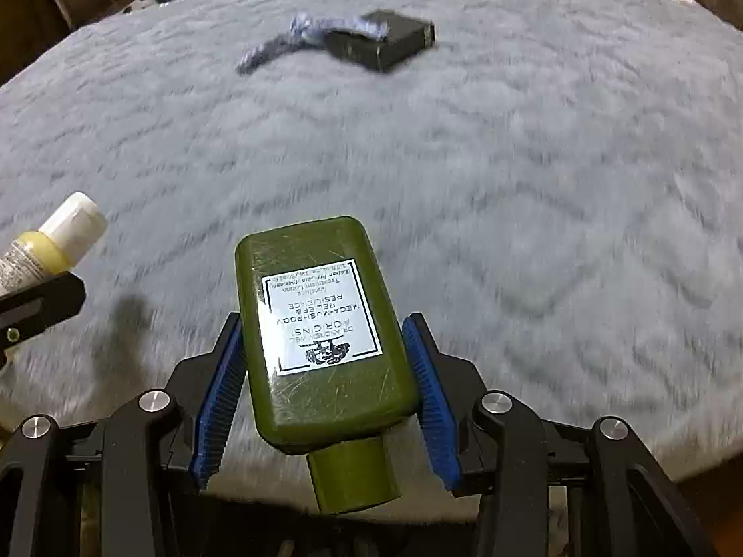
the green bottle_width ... 4 centimeters
